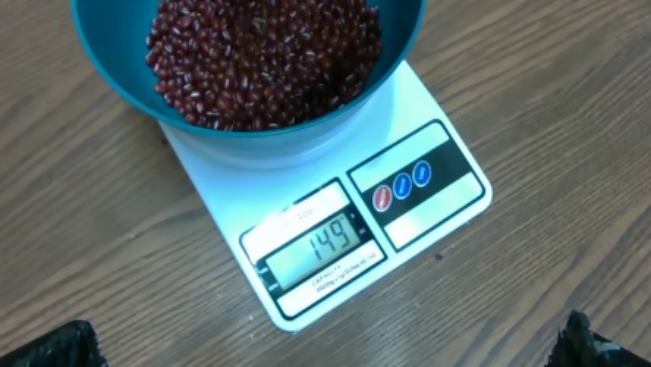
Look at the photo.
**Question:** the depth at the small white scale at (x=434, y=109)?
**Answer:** 30cm

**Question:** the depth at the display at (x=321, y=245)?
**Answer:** 27cm

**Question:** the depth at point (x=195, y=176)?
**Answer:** 28cm

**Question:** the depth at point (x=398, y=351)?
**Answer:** 28cm

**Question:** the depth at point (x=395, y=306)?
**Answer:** 28cm

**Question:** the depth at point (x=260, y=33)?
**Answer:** 27cm

